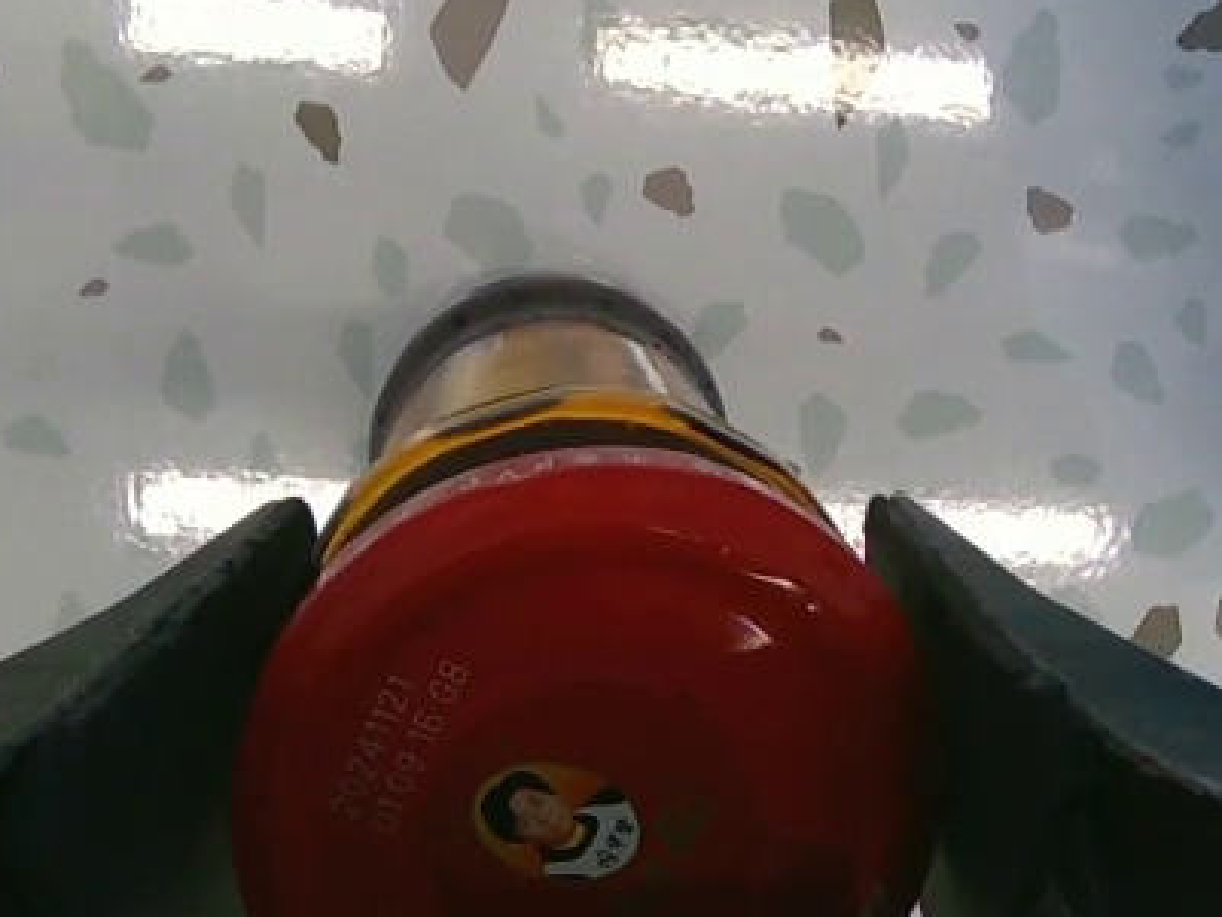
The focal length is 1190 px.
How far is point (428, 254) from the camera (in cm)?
23.0
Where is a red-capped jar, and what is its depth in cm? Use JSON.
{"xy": [589, 772], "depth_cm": 10.3}
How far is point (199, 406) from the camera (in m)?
0.229
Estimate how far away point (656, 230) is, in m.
0.235
